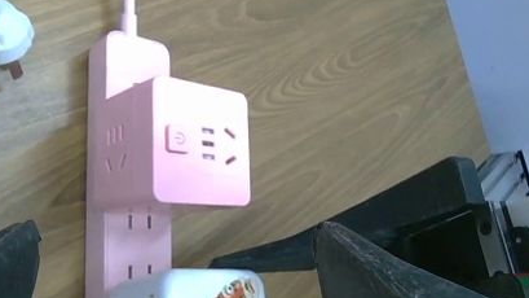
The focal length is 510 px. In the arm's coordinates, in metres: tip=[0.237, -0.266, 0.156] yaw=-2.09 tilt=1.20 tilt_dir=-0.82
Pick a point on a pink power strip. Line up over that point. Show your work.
Pink power strip: pixel (168, 144)
Where the gripper would land: (11, 255)
Gap right in the image: about 0.038 m
Gap up in the image: about 0.046 m
Image right, in the arm's axes = (cos(yaw), sin(yaw)) = (cos(-2.09), sin(-2.09)) = (-0.496, -0.868)
Image up, in the arm's axes = (-sin(yaw), cos(yaw)) = (0.868, -0.496)
Move = gap right * image right + gap up * image up = 0.038 * (-0.496, -0.868) + 0.046 * (0.868, -0.496) = (0.021, -0.056) m
Target = tip + move = (0.237, -0.266) + (0.021, -0.056) = (0.258, -0.322) m
Length of the move = sqrt(0.021^2 + (-0.056)^2) = 0.060 m
Lined up before the move (within 0.02 m)? 0.060 >= 0.02, so no
